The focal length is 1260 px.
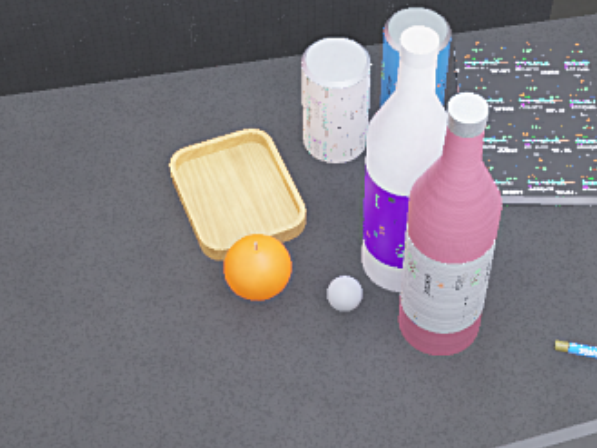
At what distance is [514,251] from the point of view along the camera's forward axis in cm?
121.2

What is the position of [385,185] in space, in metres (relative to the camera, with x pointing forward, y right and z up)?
(1.065, 0.074, 0.032)

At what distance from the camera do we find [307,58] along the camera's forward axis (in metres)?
1.199

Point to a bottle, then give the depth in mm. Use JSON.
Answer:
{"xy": [450, 238], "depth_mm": 995}

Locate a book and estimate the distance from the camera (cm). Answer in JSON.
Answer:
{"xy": [538, 120], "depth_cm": 128.8}

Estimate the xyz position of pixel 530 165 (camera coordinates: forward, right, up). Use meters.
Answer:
(1.253, 0.234, 0.058)

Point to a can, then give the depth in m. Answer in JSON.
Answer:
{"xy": [336, 98], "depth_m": 1.194}

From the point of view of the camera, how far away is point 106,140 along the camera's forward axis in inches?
51.26

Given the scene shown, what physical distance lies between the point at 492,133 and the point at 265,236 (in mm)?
277

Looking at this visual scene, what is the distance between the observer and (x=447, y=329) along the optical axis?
1107 mm

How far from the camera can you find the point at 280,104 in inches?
52.27

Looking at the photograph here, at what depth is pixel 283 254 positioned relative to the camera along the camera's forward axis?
1.158m

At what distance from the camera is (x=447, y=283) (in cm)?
104.8

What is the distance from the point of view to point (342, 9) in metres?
1.714
